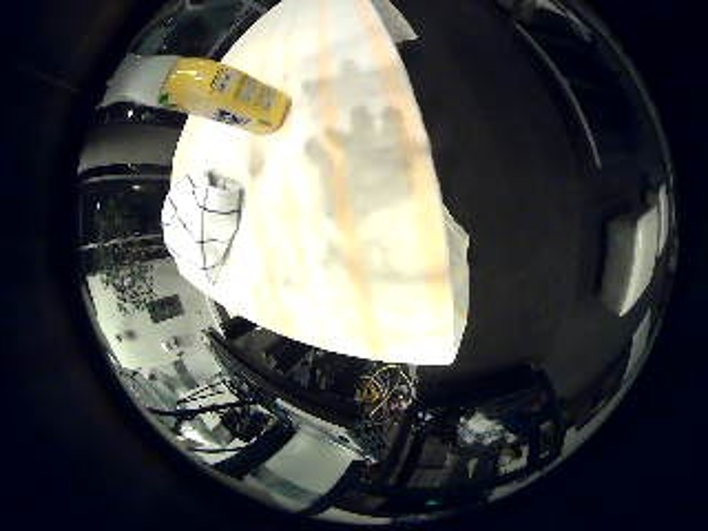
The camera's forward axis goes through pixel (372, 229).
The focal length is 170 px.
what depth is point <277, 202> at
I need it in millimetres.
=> 173 mm
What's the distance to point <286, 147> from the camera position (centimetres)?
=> 16.4 cm
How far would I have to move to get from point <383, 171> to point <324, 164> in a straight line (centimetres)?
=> 5.9 cm
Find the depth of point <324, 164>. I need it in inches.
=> 5.8 in
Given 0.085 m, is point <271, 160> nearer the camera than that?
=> no
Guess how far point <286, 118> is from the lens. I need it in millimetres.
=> 163 mm
